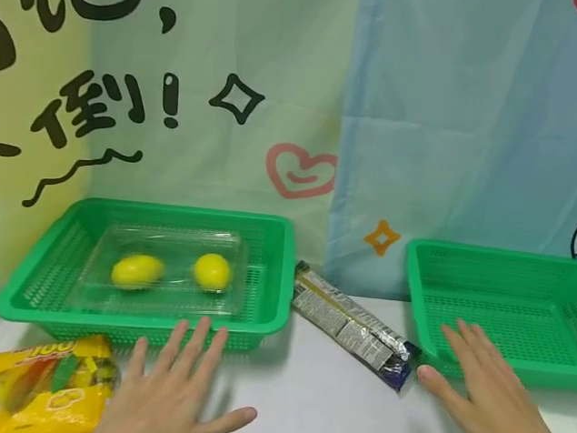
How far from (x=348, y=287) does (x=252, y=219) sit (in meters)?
0.22

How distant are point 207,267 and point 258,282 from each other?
0.09 metres

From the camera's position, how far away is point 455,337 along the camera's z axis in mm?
504

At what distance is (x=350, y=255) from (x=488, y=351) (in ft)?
1.06

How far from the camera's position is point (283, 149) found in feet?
2.21

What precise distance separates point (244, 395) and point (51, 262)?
33.0 cm

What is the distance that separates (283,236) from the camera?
2.389ft

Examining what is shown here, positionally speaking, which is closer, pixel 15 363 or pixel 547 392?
pixel 15 363

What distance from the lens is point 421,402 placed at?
1.953ft

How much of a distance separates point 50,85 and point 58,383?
377 mm

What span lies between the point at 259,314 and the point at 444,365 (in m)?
0.29

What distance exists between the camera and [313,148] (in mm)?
672

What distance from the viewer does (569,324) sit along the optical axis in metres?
0.72

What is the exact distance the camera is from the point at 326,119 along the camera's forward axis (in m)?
0.64

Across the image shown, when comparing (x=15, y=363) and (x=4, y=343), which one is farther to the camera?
(x=4, y=343)

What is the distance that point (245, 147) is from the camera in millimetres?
684

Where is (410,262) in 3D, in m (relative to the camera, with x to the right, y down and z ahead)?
(0.193, 0.081, 0.688)

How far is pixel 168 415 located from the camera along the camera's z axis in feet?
1.39

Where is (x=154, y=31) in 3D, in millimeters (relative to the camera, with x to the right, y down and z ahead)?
(-155, -243, 572)

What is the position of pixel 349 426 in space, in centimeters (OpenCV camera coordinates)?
(7.8, 30.2, 56.0)
